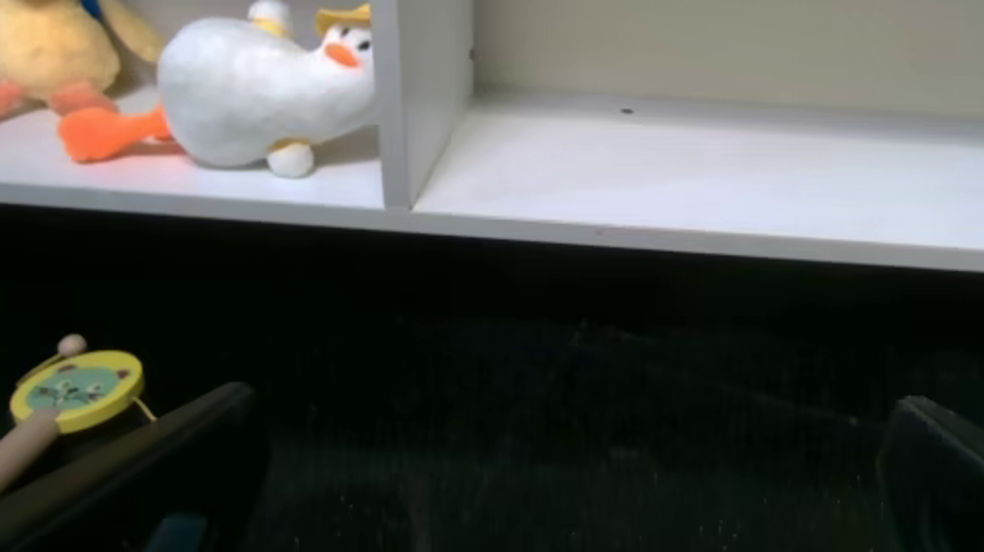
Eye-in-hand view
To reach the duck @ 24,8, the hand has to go left.
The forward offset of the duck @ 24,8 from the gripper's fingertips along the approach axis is 12.0 in.
